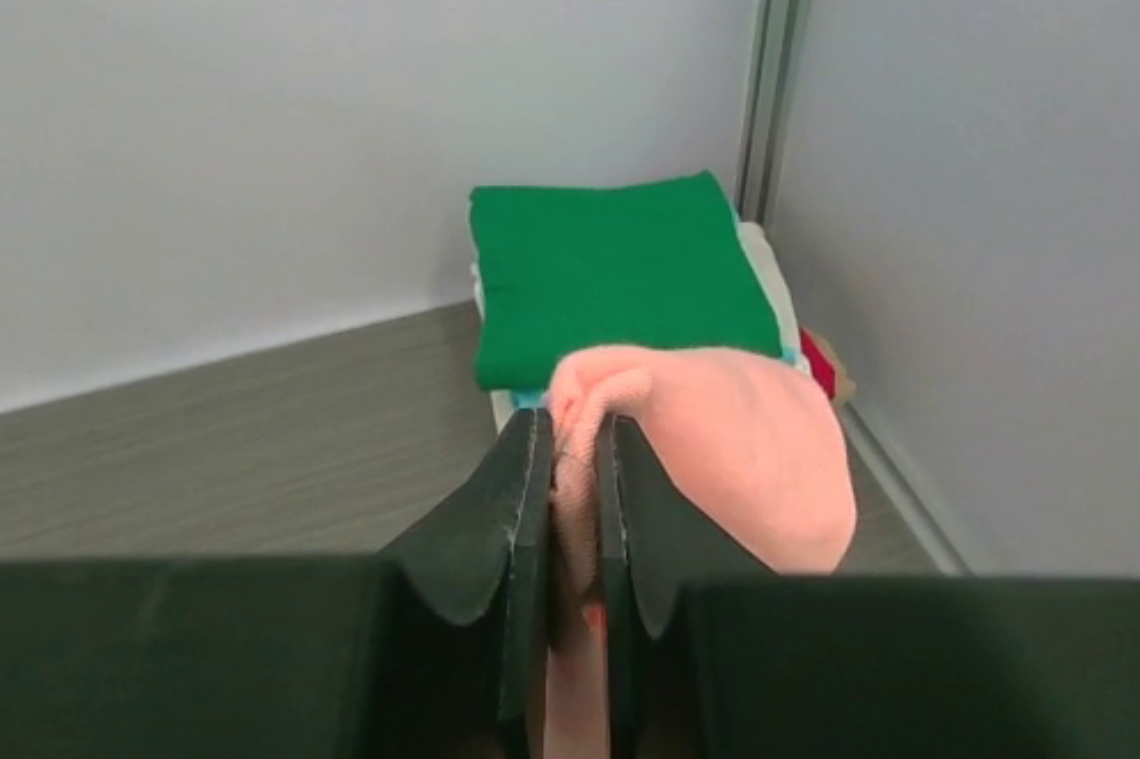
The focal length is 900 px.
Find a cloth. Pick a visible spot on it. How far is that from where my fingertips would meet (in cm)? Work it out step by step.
Where the fingertips would meet: pixel (576, 439), depth ≈ 14.9 cm
Cloth: pixel (586, 264), depth ≈ 66.3 cm
Ahead = object depth − fingertip depth = 66.3 − 14.9 = 51.4 cm
Right of the fingertips ≈ -0.2 cm
Down from the fingertips ≈ -6.7 cm
Distance = √(ahead² + right² + down²) = √(51.4² + (-0.2)² + (-6.7)²) = 51.8 cm
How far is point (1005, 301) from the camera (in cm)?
56.3
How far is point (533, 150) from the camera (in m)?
0.752
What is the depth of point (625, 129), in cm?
77.1
